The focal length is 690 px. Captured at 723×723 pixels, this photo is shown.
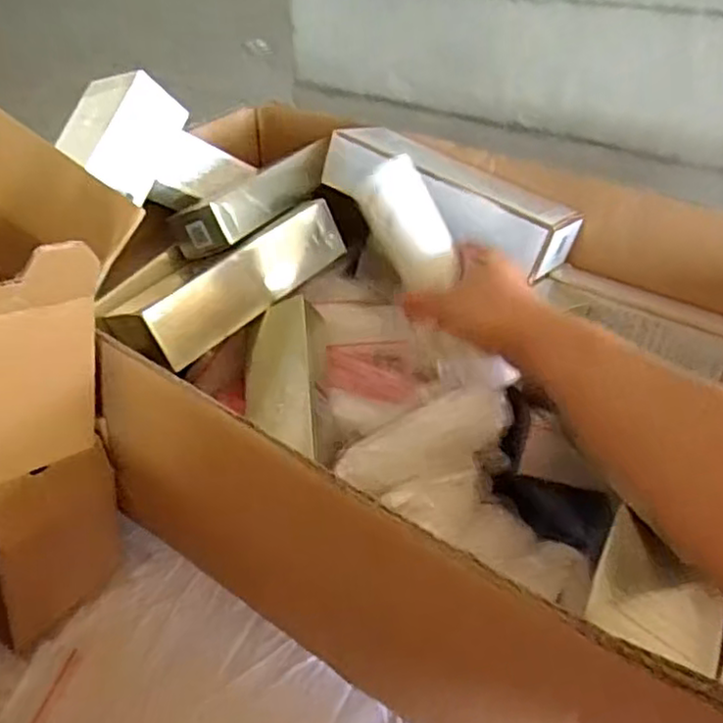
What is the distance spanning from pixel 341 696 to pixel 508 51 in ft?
2.111

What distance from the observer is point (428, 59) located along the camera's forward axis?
0.796 metres

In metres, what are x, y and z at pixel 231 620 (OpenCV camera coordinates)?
(-0.095, 0.190, 0.507)

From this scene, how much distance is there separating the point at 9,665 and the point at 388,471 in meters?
0.306

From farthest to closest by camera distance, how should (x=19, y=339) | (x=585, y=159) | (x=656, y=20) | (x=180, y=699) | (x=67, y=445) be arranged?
(x=585, y=159), (x=656, y=20), (x=180, y=699), (x=67, y=445), (x=19, y=339)

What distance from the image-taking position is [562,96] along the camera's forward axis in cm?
73.0

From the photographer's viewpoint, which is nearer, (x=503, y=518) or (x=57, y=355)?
(x=57, y=355)

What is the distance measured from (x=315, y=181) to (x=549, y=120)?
11.71 inches

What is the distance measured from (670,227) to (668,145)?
0.683 feet

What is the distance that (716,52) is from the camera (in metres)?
0.618

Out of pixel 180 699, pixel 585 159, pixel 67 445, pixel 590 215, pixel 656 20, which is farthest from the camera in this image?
pixel 585 159

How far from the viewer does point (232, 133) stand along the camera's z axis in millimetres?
715

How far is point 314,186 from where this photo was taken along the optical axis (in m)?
0.622

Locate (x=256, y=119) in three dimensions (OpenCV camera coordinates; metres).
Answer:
(-0.109, -0.251, 0.716)

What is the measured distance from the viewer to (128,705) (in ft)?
1.532

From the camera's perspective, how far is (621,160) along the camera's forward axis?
74.1 centimetres

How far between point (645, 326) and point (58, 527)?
17.62 inches

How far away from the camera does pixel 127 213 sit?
369 millimetres

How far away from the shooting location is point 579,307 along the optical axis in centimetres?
53.7

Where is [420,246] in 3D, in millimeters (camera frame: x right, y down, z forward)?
(41, -80, 479)

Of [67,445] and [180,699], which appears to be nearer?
[67,445]

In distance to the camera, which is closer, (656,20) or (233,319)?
(233,319)

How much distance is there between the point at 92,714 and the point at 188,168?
43.1 cm
